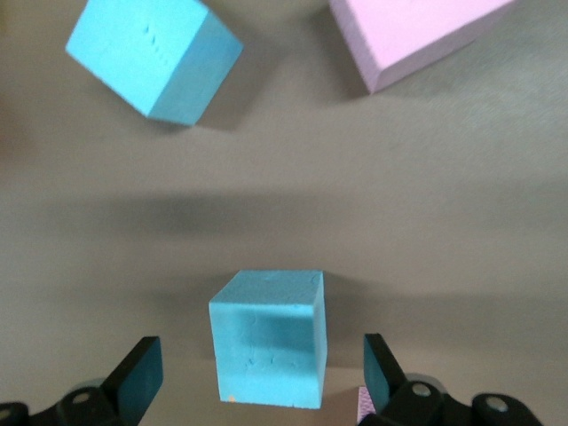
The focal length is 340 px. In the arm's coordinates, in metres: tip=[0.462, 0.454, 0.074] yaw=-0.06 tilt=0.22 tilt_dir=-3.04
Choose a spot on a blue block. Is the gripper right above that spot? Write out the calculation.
Blue block: pixel (267, 314)
Going straight down, the gripper lands at: (273, 320)
Offset right in the image ≈ -0.003 m
Offset up in the image ≈ 0.004 m
Image right, in the arm's axes = (cos(yaw), sin(yaw)) = (cos(-0.06), sin(-0.06)) = (0.998, -0.060)
Image up, in the arm's axes = (-sin(yaw), cos(yaw)) = (0.060, 0.998)
Move = offset right × image right + offset up × image up = -0.003 × (0.998, -0.060) + 0.004 × (0.060, 0.998) = (-0.003, 0.004) m
New position = tip + move = (0.462, 0.454) + (-0.003, 0.004) = (0.459, 0.458) m
Length of the move = √((-0.003)² + 0.004²) = 0.005 m
Lined up (within 0.02 m)? 0.005 < 0.02, so yes
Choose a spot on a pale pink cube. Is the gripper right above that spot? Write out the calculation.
Pale pink cube: pixel (395, 37)
Going straight down, the gripper lands at: (273, 320)
Offset right in the image ≈ 0.058 m
Offset up in the image ≈ 0.137 m
Image right, in the arm's axes = (cos(yaw), sin(yaw)) = (cos(-0.06), sin(-0.06)) = (0.998, -0.060)
Image up, in the arm's axes = (-sin(yaw), cos(yaw)) = (0.060, 0.998)
Move = offset right × image right + offset up × image up = 0.058 × (0.998, -0.060) + 0.137 × (0.060, 0.998) = (0.066, 0.133) m
New position = tip + move = (0.462, 0.454) + (0.066, 0.133) = (0.528, 0.587) m
Length of the move = √(0.066² + 0.133²) = 0.148 m
Lined up (within 0.02 m)? 0.148 ≥ 0.02, so no
